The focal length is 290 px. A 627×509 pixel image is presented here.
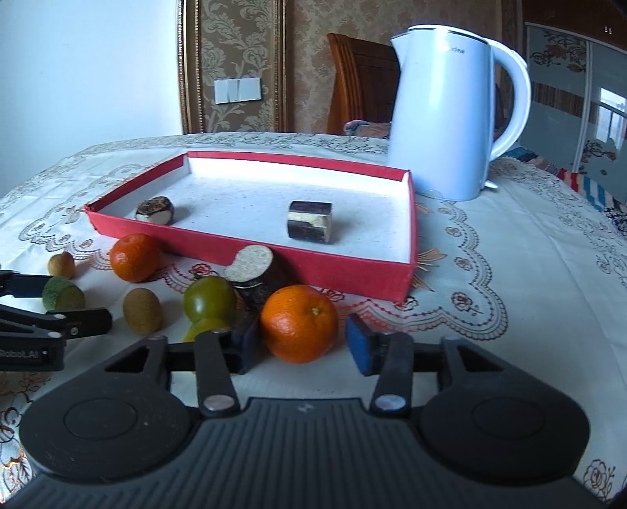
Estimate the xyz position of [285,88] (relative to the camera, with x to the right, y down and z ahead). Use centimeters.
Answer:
(-7.3, -62.9, 103.7)

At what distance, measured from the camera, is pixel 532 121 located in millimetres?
2369

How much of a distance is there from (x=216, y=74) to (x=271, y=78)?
21.9cm

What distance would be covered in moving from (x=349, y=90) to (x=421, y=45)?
904 mm

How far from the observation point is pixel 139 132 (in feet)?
2.900

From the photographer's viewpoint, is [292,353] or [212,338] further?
[292,353]

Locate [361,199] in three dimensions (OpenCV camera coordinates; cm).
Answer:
(6.6, -5.4, 32.5)

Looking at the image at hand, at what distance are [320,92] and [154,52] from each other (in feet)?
2.386

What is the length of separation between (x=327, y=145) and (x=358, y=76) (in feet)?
2.596

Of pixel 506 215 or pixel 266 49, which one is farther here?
pixel 266 49

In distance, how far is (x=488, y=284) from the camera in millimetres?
206

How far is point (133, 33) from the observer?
0.672m

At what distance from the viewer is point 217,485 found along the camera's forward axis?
33mm

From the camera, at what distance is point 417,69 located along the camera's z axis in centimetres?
30.6

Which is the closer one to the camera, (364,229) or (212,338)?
(212,338)

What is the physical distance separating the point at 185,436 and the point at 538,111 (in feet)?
12.571

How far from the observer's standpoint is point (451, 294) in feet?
0.649

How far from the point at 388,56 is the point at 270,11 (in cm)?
64.1

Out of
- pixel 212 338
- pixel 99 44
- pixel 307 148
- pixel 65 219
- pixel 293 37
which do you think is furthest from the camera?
pixel 293 37

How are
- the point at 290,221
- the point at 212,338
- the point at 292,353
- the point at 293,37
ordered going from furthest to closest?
the point at 293,37, the point at 290,221, the point at 292,353, the point at 212,338

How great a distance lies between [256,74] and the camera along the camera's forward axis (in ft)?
3.109

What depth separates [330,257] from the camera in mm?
184

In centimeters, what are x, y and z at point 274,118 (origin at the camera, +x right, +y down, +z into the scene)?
(-11.6, -50.8, 107.4)
